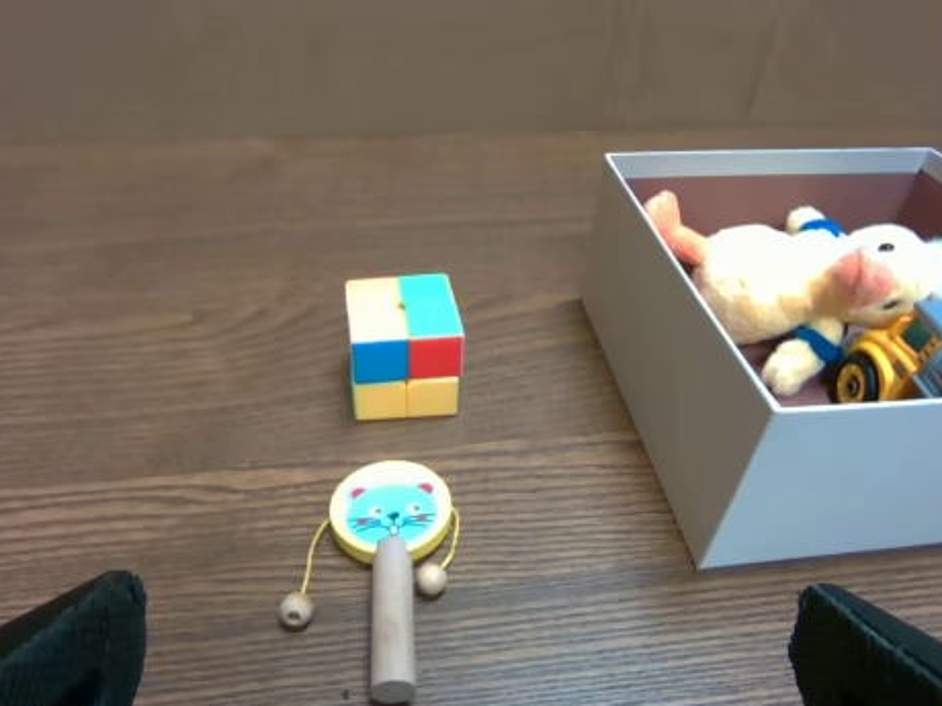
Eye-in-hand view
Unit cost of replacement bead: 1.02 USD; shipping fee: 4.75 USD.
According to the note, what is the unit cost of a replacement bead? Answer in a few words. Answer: 1.02 USD
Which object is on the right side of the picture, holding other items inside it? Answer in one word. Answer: Box
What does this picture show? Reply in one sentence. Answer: A colorful puzzle cube and a toy with a handle and corded beads lie on a wooden surface beside a gray box holding a plush animal and a yellow toy vehicle.
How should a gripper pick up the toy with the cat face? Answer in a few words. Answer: Grasp it by its wooden handle.
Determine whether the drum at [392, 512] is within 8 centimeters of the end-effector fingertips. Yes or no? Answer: no
